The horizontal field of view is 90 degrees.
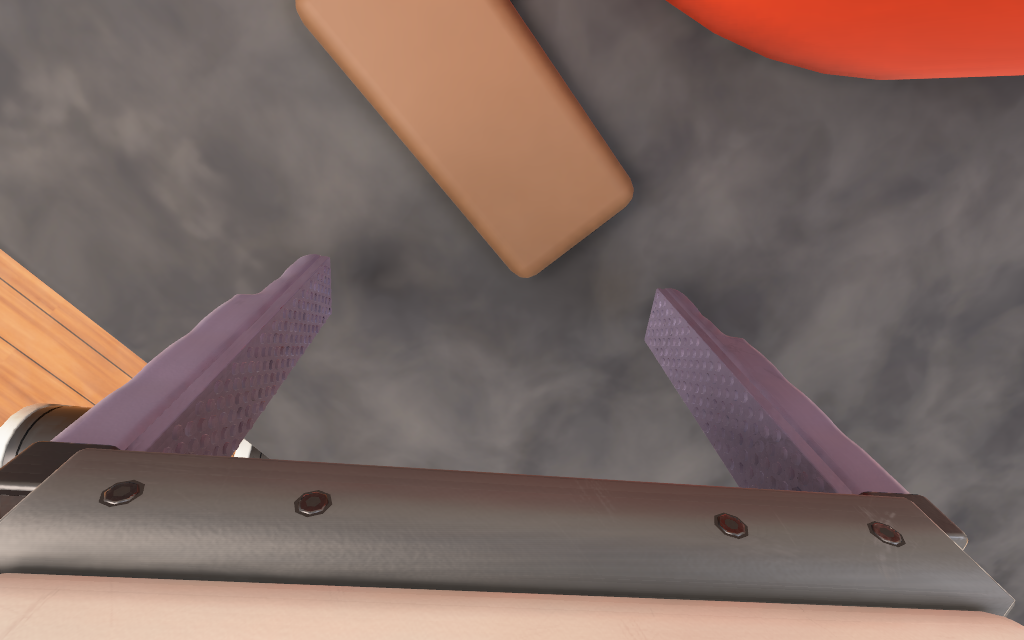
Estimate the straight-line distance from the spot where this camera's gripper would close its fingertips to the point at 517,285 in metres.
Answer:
0.022

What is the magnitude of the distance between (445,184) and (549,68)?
0.180ft

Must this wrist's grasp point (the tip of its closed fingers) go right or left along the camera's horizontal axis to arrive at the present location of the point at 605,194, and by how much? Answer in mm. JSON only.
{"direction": "right", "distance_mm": 43}

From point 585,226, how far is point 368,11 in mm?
105

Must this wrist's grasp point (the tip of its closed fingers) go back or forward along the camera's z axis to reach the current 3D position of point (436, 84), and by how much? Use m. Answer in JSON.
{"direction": "back", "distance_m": 0.030}

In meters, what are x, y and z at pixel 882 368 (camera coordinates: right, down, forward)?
(0.183, 0.024, 0.253)

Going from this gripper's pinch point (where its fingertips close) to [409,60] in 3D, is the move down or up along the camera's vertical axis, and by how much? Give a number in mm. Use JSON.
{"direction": "up", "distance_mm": 80}

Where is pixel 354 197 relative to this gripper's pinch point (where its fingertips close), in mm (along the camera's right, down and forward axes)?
(-57, -42, 0)

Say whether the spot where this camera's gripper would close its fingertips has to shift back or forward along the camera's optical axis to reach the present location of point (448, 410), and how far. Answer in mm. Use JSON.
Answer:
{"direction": "forward", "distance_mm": 43}

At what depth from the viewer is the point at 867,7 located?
0.397 ft

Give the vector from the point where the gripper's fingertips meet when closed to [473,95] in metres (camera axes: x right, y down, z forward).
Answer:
(-0.007, -0.071, -0.028)

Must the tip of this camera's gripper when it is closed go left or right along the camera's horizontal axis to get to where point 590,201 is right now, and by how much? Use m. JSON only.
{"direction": "right", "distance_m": 0.037}

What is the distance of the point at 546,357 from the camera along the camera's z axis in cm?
24.2

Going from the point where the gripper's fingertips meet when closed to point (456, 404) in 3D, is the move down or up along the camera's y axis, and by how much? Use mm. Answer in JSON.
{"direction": "down", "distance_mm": 49}

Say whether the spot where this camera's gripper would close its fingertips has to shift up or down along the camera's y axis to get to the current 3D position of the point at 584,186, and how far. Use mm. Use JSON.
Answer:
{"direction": "up", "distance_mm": 43}

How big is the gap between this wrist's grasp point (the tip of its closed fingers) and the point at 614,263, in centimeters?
5.7

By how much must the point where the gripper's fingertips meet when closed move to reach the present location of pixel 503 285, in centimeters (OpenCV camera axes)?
(0.3, -0.7, 1.8)

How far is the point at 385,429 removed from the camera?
25.4cm

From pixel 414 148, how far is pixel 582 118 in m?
0.062

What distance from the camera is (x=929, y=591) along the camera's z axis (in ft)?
0.220
